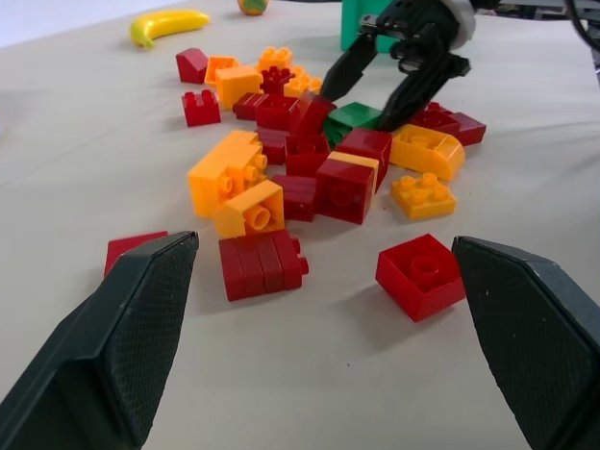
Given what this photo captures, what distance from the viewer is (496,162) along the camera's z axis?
11.57 inches

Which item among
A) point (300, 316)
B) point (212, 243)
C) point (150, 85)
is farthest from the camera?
point (150, 85)

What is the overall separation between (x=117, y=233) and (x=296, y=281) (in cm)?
12.0

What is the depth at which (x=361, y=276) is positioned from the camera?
20.2 centimetres

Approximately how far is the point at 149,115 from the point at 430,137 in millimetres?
262

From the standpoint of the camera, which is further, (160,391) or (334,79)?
(334,79)

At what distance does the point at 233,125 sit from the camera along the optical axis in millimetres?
345

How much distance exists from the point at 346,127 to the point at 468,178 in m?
0.10

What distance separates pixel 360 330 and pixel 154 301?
0.402 feet

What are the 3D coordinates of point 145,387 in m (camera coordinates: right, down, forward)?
(-0.028, 0.030, 0.069)

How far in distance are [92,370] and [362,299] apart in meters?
0.15

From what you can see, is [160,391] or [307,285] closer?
[160,391]

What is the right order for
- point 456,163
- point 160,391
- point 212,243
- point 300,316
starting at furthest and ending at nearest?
point 456,163
point 212,243
point 300,316
point 160,391

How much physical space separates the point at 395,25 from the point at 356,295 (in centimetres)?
20.3

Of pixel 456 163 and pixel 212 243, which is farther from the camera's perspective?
pixel 456 163

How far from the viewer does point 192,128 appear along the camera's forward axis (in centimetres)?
34.5

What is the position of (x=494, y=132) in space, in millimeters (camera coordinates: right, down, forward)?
(172, -82, 332)

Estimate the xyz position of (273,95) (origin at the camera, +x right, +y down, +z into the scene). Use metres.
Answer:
(-0.024, -0.119, 0.347)

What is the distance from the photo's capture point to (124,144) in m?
0.32

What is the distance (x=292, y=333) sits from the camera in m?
0.18

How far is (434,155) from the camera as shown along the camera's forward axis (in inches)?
10.18

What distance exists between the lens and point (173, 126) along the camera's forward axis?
1.147 feet

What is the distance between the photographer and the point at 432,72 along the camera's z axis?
271 mm
